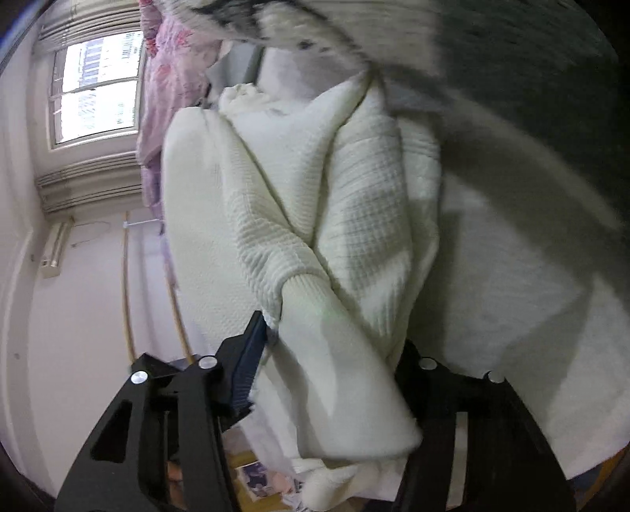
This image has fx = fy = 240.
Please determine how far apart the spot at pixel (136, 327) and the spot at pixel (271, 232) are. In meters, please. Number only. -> 2.302
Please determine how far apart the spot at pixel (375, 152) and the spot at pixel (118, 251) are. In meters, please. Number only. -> 3.107
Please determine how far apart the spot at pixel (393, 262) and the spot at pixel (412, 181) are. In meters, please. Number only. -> 0.034
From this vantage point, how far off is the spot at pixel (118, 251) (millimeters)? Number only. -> 2166
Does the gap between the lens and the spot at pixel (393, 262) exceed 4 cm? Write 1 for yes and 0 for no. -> 1
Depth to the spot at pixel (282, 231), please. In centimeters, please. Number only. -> 10.9
